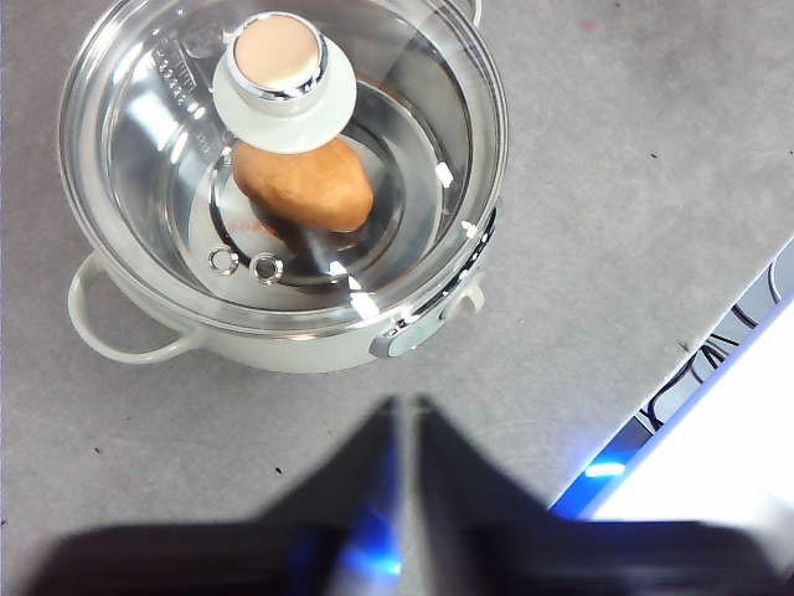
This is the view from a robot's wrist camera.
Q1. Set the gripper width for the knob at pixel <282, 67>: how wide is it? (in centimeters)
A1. 6.4 cm

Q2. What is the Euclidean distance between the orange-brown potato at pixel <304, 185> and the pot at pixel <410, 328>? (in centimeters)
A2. 10.9 cm

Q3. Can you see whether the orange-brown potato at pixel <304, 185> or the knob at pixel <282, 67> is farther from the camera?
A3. the orange-brown potato

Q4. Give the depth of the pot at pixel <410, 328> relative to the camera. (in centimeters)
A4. 32.2 cm

